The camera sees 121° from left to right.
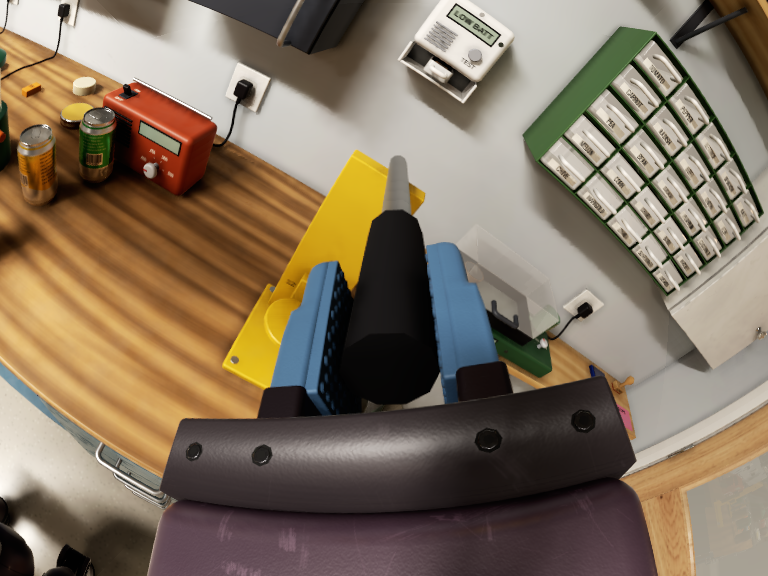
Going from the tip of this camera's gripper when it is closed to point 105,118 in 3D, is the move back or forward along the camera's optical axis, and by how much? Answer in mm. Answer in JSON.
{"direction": "forward", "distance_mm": 277}

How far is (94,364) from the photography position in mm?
340

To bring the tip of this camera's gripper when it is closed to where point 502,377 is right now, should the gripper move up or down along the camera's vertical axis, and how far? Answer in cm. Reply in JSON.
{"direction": "down", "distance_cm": 1.7}

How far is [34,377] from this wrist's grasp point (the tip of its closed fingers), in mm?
457

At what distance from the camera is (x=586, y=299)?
0.83 metres

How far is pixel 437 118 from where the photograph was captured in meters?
0.63

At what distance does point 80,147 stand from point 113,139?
0.197 ft

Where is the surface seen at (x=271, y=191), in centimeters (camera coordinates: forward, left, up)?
(69.9, 22.9, 19.7)

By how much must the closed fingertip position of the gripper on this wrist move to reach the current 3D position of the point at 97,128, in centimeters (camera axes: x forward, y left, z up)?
(26.4, 44.0, 24.5)

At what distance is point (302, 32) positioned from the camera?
0.43m

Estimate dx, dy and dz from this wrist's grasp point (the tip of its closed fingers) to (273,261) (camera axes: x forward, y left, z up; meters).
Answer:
(0.466, 0.191, 0.047)

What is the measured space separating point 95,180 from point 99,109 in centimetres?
12.1

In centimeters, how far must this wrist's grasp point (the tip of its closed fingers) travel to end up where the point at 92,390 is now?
41.6

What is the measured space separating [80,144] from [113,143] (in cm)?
5.9

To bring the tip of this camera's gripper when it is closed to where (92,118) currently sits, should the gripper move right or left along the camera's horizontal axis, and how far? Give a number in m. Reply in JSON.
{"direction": "left", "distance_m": 0.457}

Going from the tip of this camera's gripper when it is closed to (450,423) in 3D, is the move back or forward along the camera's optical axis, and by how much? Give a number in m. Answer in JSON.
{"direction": "back", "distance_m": 0.070}

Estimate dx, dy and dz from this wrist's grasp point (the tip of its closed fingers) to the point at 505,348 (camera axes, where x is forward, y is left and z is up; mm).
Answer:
(591, -250, -124)

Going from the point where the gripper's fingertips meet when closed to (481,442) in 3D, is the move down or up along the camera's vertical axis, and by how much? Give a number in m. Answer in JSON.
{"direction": "down", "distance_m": 0.025}

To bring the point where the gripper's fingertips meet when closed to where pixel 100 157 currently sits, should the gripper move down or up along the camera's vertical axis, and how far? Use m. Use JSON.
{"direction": "up", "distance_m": 0.213}

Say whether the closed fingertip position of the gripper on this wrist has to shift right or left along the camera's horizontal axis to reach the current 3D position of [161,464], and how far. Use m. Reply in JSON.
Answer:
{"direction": "left", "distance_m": 0.257}
